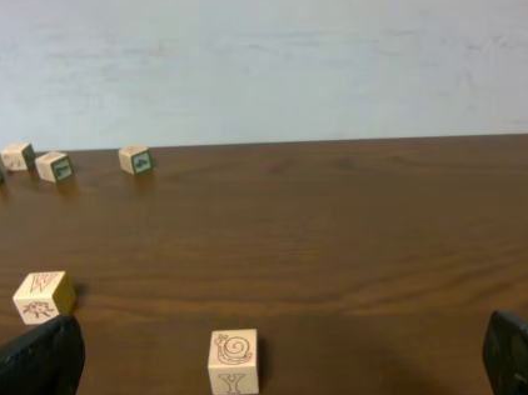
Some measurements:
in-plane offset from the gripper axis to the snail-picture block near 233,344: 3 cm left, then 12 cm down
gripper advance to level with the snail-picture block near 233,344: 13 cm
